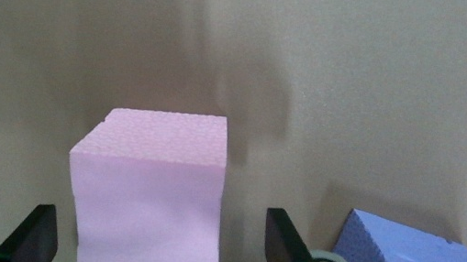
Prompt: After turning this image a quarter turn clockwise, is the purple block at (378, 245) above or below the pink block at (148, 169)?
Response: Below.

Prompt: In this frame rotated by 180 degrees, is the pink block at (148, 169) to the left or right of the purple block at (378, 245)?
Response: Right.

